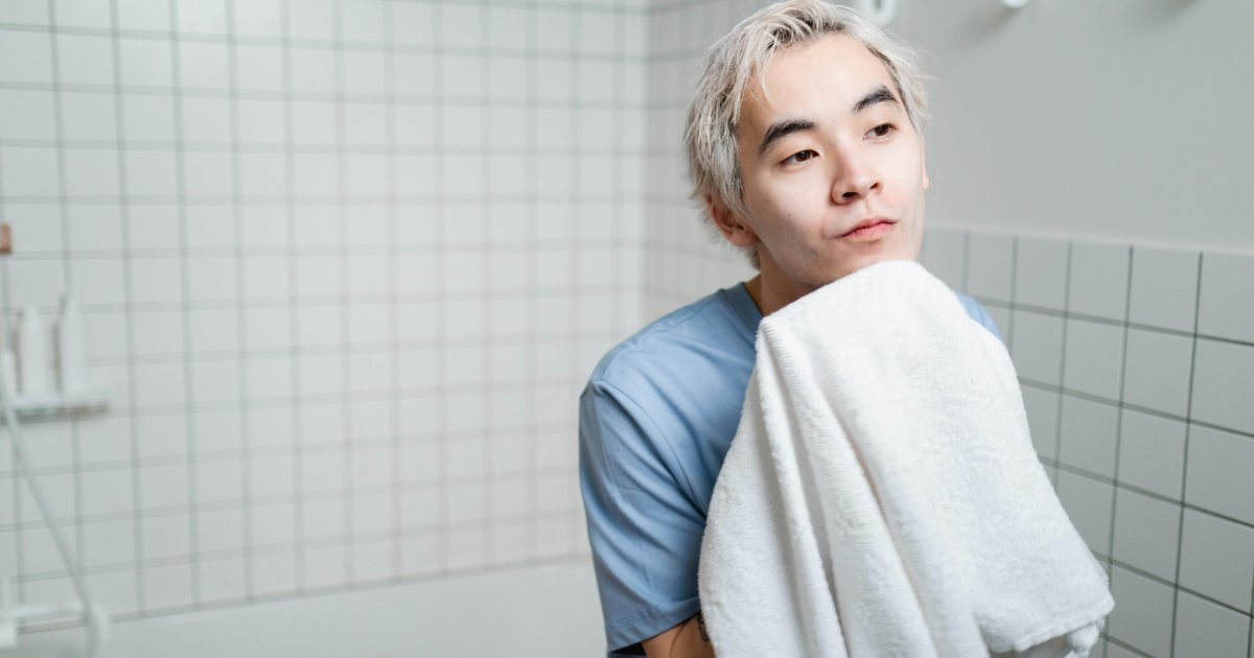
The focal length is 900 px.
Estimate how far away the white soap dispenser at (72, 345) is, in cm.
189.7
